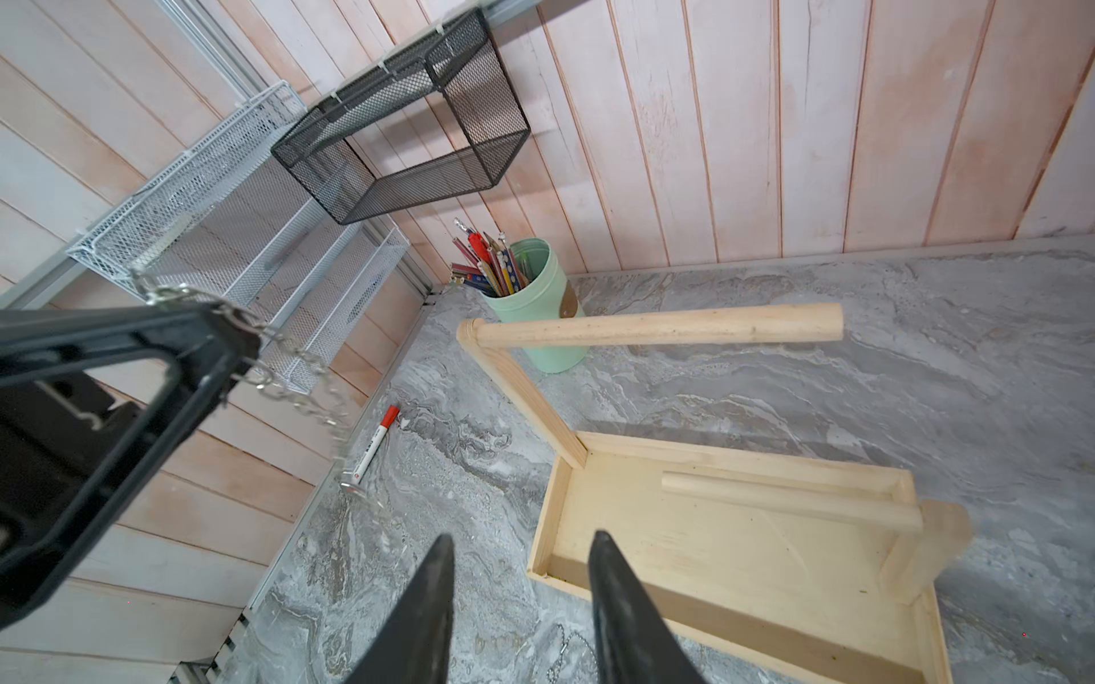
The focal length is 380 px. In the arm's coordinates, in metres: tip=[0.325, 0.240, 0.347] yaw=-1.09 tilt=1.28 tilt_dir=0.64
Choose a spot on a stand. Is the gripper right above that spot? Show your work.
Stand: pixel (711, 534)
Spot straight below the gripper: (723, 683)
Error right in the image: about 0.023 m, ignoring height (the point only appears left of the landing spot because of the viewpoint)
Error up in the image: about 0.101 m
Image right, in the arm's axes = (cos(yaw), sin(yaw)) = (cos(-1.09), sin(-1.09)) = (0.462, -0.887)
Image up, in the arm's axes = (-sin(yaw), cos(yaw)) = (0.887, 0.462)
Move = error right * image right + error up * image up = 0.023 * (0.462, -0.887) + 0.101 * (0.887, 0.462) = (0.100, 0.026) m
Goal = tip + move = (0.325, 0.240) + (0.100, 0.026) = (0.425, 0.266) m
Distance to move = sqrt(0.100^2 + 0.026^2) = 0.103 m
Lined up (within 0.02 m)? 0.103 >= 0.02, so no
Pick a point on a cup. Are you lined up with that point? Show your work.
Cup: pixel (546, 309)
Spot straight below the gripper: (723, 683)
Error right in the image: about -0.084 m
Error up in the image: about 0.332 m
Image right, in the arm's axes = (cos(yaw), sin(yaw)) = (cos(-1.09), sin(-1.09)) = (0.462, -0.887)
Image up, in the arm's axes = (-sin(yaw), cos(yaw)) = (0.887, 0.462)
Move = error right * image right + error up * image up = -0.084 * (0.462, -0.887) + 0.332 * (0.887, 0.462) = (0.256, 0.228) m
Goal = tip + move = (0.325, 0.240) + (0.256, 0.228) = (0.581, 0.468) m
Distance to move = sqrt(0.256^2 + 0.228^2) = 0.343 m
Lined up (within 0.02 m)? 0.343 >= 0.02, so no
